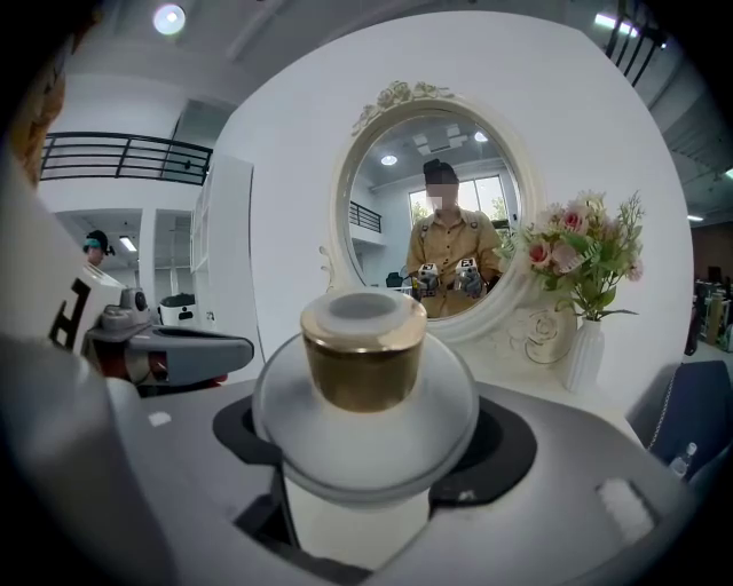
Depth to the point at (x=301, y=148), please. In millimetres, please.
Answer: ~551 millimetres.
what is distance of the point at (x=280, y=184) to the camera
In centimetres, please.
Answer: ~65.2 centimetres.
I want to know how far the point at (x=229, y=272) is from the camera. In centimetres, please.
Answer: ~80.3 centimetres.
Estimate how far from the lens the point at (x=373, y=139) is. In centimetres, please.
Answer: ~40.4 centimetres.
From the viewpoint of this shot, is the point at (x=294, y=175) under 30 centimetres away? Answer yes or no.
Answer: No.
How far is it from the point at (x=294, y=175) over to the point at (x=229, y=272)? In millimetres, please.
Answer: ~637 millimetres.
